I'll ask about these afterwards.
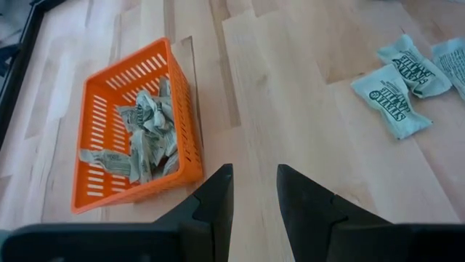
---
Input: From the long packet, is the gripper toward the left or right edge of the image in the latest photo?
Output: left
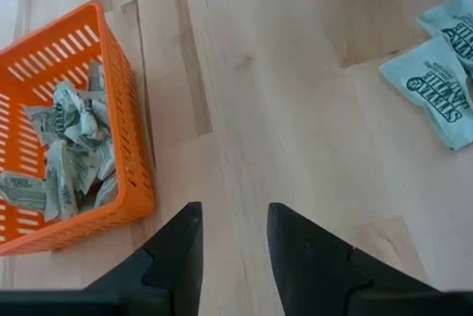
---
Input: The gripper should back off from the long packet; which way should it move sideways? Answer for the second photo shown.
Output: left
